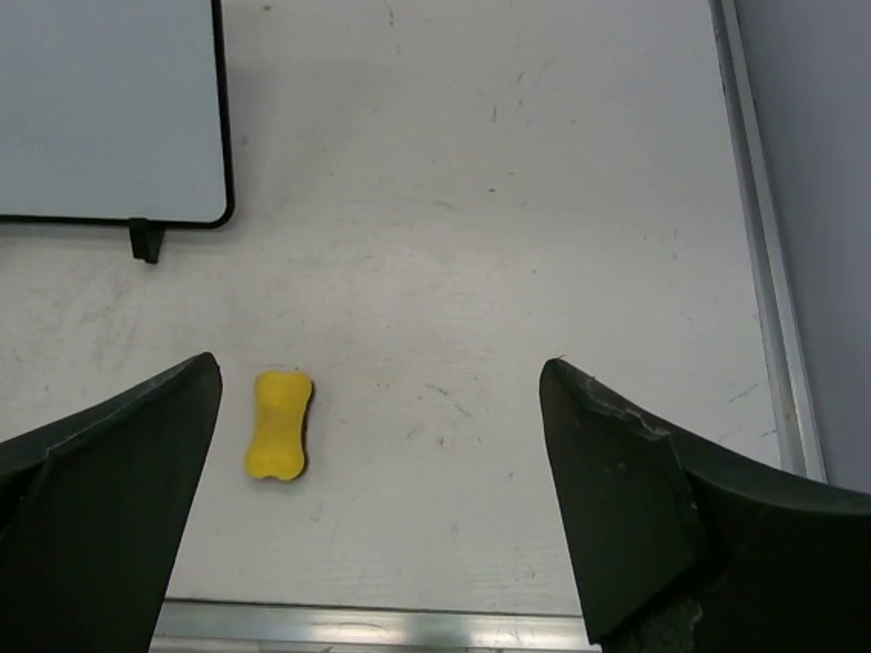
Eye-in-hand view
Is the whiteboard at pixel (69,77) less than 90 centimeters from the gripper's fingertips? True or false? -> True.
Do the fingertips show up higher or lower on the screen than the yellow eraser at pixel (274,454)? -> Higher.
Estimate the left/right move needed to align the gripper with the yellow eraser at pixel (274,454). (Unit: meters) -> Left: 0.080 meters.
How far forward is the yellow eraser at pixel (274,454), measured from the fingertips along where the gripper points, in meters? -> Approximately 0.094 meters.
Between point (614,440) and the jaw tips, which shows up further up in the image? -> The jaw tips.
